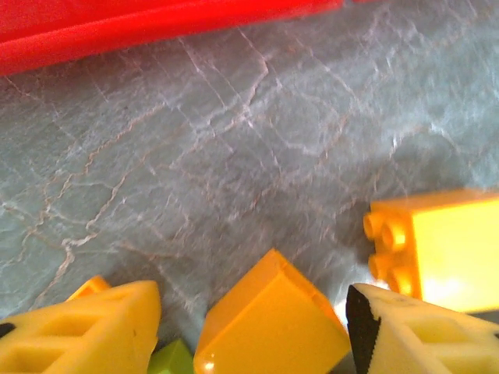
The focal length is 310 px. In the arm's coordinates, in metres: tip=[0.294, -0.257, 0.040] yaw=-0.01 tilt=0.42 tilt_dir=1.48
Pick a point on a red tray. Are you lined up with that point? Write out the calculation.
Red tray: pixel (44, 33)
Where the gripper would land: (249, 301)
Offset right in the image ≈ -0.055 m
Offset up in the image ≈ 0.077 m
Image right, in the arm's axes = (cos(yaw), sin(yaw)) = (cos(-0.01), sin(-0.01)) = (1.000, -0.010)
Image up, in the arm's axes = (-sin(yaw), cos(yaw)) = (0.010, 1.000)
Move = offset right · image right + offset up · image up = -0.055 · (1.000, -0.010) + 0.077 · (0.010, 1.000) = (-0.054, 0.078) m
Goal = tip + move = (0.294, -0.257) + (-0.054, 0.078) = (0.240, -0.179) m
Distance to move = √((-0.054)² + 0.078²) = 0.095 m
Lined up (within 0.02 m)? 0.095 ≥ 0.02, so no
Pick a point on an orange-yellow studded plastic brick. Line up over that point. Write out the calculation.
Orange-yellow studded plastic brick: pixel (274, 325)
Where the gripper would land: (249, 301)
Offset right in the image ≈ 0.007 m
Offset up in the image ≈ -0.006 m
Image right, in the arm's axes = (cos(yaw), sin(yaw)) = (cos(-0.01), sin(-0.01)) = (1.000, -0.010)
Image up, in the arm's axes = (-sin(yaw), cos(yaw)) = (0.010, 1.000)
Move = offset right · image right + offset up · image up = 0.007 · (1.000, -0.010) + (-0.006) · (0.010, 1.000) = (0.007, -0.006) m
Goal = tip + move = (0.294, -0.257) + (0.007, -0.006) = (0.301, -0.263) m
Distance to move = √(0.007² + (-0.006)²) = 0.009 m
Lined up to begin with (within 0.02 m)? 0.009 < 0.02, so yes
